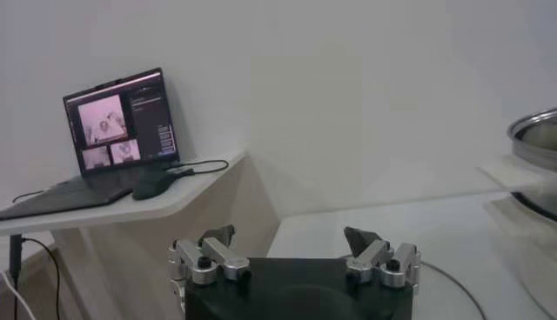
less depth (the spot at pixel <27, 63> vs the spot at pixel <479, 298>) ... The spot at pixel <479, 298>
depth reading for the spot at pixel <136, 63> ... 787 millimetres
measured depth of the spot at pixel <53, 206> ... 598 millimetres
